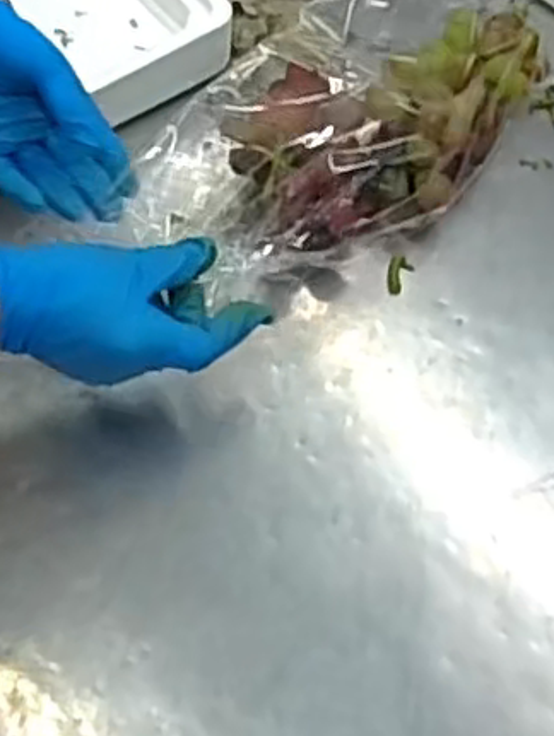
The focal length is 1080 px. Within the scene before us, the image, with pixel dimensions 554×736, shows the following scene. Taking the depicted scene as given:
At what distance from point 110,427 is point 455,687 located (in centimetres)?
24.5

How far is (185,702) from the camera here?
23.00 inches

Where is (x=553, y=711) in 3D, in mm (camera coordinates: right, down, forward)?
(145, 179, 595)

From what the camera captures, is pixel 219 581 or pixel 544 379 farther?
pixel 544 379

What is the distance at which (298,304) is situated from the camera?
720 mm

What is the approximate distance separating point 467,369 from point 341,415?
0.090 meters

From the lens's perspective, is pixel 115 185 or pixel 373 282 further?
pixel 373 282

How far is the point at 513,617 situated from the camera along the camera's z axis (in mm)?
616

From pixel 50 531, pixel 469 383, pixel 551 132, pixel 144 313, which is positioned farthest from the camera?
pixel 551 132

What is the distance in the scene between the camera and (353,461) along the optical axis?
2.160ft

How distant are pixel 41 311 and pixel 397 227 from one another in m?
0.293

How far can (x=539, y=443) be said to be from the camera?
2.204 ft

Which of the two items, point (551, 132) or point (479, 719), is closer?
point (479, 719)

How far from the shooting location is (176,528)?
0.630m

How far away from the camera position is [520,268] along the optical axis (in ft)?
2.450

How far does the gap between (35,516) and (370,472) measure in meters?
0.198

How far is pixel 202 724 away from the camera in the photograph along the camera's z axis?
0.579m

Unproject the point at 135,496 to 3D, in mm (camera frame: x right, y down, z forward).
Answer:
(-83, 74, 640)

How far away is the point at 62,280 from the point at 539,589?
316 millimetres

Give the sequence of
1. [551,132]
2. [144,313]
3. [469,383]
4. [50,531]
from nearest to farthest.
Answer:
1. [144,313]
2. [50,531]
3. [469,383]
4. [551,132]

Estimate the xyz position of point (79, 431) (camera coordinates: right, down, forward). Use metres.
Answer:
(-0.120, 0.038, 0.659)

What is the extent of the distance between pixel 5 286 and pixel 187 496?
0.173 m

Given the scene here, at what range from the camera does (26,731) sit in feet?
1.888
